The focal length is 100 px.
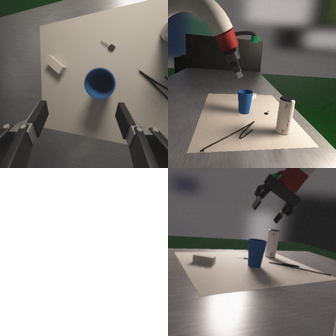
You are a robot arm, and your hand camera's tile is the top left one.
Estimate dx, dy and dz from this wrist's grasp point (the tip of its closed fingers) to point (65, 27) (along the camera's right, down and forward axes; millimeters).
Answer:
(-62, -232, 215)

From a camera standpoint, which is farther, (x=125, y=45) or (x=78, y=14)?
(x=78, y=14)

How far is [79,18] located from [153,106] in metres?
0.353

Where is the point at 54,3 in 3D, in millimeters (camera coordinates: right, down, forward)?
(-108, -291, 358)

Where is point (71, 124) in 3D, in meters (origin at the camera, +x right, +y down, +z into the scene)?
(-0.045, 0.148, 0.359)

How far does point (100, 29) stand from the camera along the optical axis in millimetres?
306

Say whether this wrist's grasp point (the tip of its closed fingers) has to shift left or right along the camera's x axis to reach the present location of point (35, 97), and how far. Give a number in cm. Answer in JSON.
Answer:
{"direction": "left", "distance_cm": 20.0}

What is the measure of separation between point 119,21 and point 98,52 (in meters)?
0.105

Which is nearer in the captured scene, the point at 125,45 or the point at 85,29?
the point at 125,45

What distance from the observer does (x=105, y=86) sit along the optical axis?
1.005 ft

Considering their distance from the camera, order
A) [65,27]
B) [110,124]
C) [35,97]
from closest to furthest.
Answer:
[110,124]
[65,27]
[35,97]

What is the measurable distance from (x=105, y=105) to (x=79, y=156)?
21.5 centimetres

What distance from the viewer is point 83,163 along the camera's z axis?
352 mm

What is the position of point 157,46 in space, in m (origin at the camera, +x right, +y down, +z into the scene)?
(0.194, -0.098, 0.258)

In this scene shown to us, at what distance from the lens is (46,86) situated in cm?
39.0

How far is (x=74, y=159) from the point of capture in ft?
1.194

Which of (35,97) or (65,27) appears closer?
(65,27)

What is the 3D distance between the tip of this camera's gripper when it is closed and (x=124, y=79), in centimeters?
20.5

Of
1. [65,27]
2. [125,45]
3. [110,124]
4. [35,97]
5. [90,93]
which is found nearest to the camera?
[90,93]

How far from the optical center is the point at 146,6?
26.3 cm

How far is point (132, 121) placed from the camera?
0.100 m

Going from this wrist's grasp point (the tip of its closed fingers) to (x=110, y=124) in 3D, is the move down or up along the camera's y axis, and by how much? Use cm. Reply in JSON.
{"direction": "down", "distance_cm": 9.4}

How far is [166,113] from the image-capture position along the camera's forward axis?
26.0cm

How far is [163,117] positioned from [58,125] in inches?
13.26

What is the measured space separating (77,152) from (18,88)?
1.203 feet

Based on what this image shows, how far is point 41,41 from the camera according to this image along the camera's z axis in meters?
0.386

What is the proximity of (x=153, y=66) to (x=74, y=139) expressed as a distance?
1.131ft
